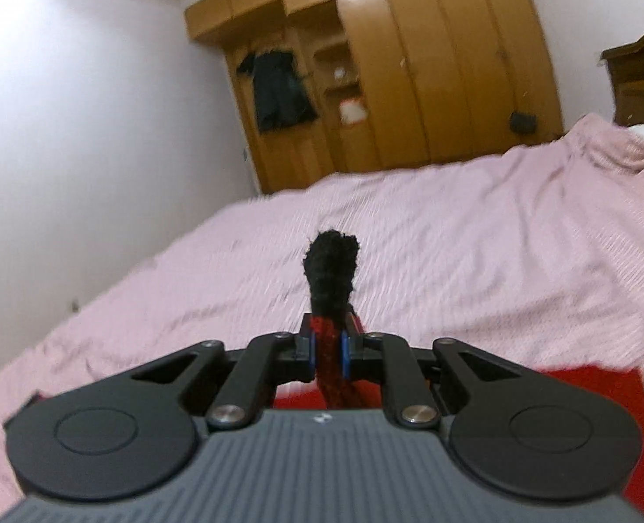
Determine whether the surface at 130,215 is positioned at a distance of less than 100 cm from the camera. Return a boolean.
false
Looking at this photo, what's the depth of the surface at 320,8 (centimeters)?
Roughly 217.7 cm.
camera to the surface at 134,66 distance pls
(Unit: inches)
I'd estimate 78.0 in.
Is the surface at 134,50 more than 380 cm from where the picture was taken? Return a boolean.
false
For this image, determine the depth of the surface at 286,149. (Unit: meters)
Around 3.337 m.
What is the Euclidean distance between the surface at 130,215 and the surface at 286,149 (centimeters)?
Around 185.0 cm.
